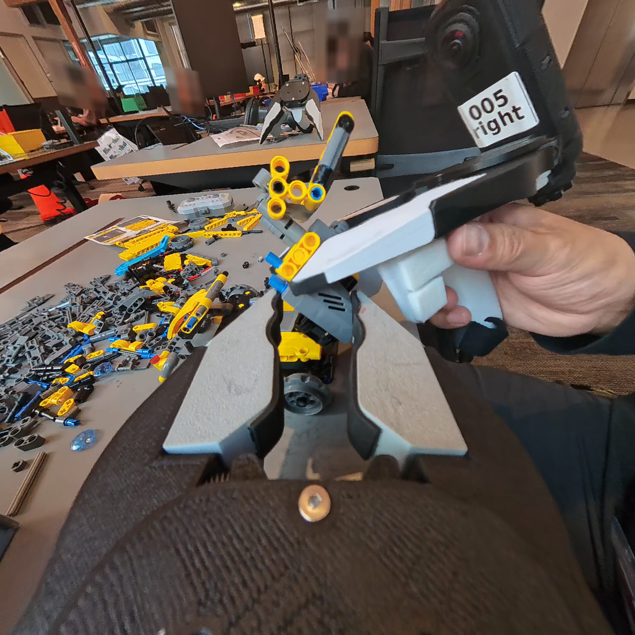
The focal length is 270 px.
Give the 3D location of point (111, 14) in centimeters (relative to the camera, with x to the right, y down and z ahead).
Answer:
(-377.4, -556.0, 489.2)

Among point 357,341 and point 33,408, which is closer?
point 357,341

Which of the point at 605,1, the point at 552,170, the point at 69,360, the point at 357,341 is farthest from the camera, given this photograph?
the point at 605,1

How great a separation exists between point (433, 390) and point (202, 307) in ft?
0.55

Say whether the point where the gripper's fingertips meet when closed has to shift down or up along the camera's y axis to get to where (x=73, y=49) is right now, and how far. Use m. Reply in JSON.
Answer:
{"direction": "up", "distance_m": 4.958}

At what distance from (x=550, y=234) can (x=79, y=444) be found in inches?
12.92

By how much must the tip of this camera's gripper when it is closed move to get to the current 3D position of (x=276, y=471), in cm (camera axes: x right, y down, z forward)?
(-2.6, 11.4, 2.0)

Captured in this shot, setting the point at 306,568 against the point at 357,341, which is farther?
the point at 357,341

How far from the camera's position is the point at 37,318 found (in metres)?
0.31

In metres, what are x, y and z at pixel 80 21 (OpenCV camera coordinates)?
(-3.095, -3.869, 3.484)

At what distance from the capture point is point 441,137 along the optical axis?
0.99 meters

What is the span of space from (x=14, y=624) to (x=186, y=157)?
0.79 m

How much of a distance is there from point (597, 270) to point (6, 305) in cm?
61.7

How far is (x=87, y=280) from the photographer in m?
0.40

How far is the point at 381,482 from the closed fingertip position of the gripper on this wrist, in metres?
0.11

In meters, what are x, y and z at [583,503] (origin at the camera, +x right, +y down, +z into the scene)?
(0.216, 0.151, 0.216)

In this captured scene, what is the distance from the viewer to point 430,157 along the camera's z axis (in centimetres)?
103.9

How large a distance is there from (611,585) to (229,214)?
63.2 centimetres

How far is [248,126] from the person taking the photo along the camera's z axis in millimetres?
754

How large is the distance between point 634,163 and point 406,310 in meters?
3.92

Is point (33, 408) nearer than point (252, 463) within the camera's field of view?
No

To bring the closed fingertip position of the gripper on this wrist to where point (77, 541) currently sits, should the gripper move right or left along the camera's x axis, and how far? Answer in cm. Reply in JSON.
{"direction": "left", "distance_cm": 4.3}

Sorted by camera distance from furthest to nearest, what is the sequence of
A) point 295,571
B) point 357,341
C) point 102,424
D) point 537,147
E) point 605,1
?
point 605,1 > point 102,424 > point 537,147 > point 357,341 > point 295,571

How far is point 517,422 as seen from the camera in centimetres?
27.3

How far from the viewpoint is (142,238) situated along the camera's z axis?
45.7cm

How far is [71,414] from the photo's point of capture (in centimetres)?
21.7

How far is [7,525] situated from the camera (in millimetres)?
157
